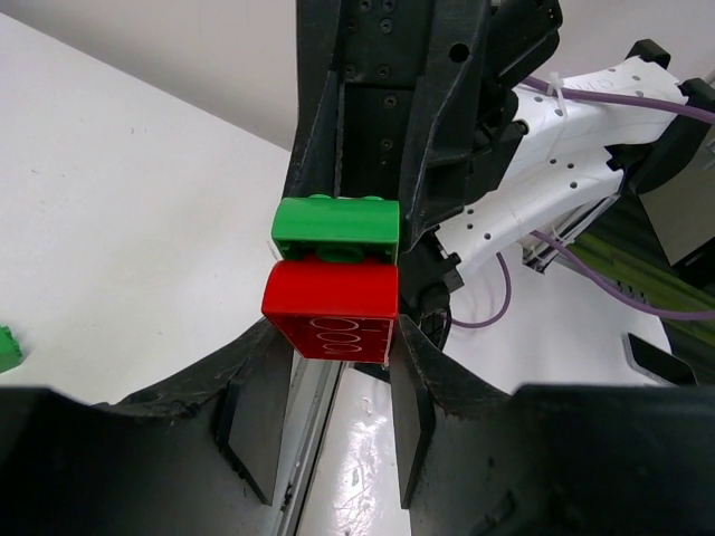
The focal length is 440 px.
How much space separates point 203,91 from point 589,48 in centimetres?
61.1

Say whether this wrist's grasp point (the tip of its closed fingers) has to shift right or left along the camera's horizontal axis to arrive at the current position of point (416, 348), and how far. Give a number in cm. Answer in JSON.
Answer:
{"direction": "right", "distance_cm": 2.0}

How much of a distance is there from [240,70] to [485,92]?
564 millimetres

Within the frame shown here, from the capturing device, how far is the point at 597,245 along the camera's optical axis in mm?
2902

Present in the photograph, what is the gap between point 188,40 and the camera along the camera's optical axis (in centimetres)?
70.1

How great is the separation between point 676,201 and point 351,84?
3901 mm

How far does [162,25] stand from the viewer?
69.3 cm

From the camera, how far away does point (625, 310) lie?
0.841 m

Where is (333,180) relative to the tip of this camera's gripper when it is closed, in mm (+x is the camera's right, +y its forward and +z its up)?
(-4, 31, 54)

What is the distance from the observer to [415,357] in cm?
9.9

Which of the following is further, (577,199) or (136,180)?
(136,180)

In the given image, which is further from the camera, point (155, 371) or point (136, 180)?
point (136, 180)

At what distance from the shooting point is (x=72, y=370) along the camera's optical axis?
0.408 m

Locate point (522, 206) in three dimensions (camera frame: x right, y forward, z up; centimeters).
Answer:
(17.4, 46.1, 7.0)

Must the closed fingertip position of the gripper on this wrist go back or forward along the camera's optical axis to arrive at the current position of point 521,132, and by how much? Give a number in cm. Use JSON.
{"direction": "forward", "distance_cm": 17.3}

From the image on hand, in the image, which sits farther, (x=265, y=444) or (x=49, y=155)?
(x=49, y=155)

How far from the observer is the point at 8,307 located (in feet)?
1.377

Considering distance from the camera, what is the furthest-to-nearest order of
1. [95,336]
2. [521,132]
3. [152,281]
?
[152,281]
[95,336]
[521,132]

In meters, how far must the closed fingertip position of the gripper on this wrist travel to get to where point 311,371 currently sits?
0.378

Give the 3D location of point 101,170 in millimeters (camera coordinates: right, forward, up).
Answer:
(-334, 566, 133)

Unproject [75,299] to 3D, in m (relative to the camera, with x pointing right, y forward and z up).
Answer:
(-0.292, 0.449, -0.029)

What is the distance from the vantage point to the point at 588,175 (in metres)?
0.439

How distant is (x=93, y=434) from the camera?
0.043 m

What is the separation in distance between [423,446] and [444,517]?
1.1 cm

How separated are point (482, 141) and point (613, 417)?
0.974 feet

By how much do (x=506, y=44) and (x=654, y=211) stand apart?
12.834 ft

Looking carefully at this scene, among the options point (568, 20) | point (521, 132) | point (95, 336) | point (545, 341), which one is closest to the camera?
point (521, 132)
